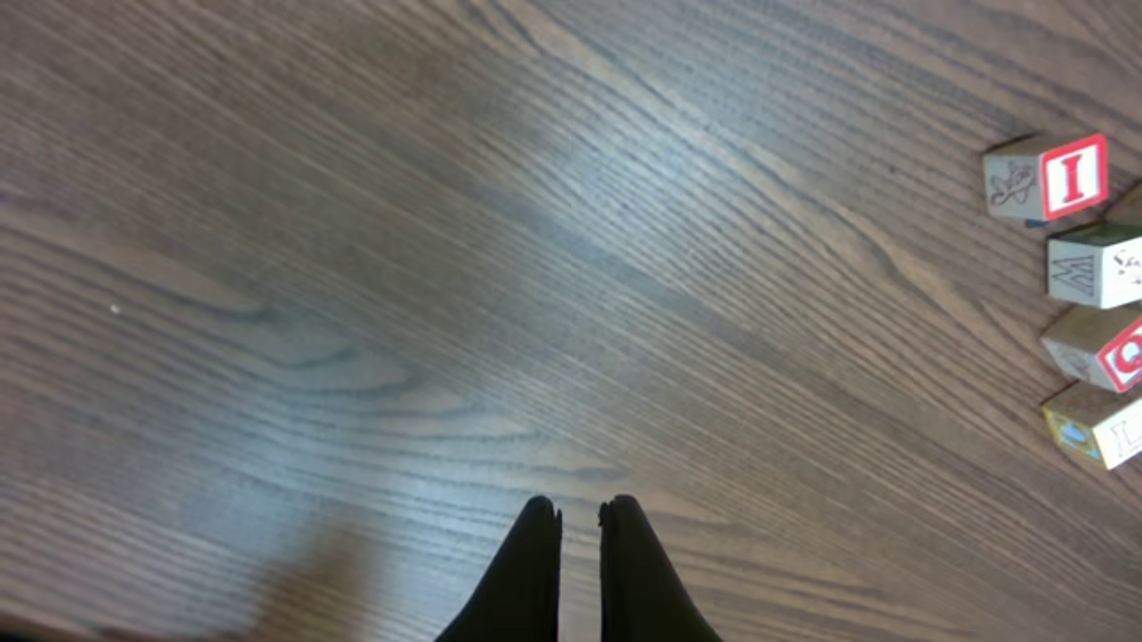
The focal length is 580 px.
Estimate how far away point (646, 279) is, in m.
0.264
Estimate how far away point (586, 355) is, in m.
0.271
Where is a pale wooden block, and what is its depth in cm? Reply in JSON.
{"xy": [1044, 172], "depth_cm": 24.2}
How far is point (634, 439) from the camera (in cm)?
28.6
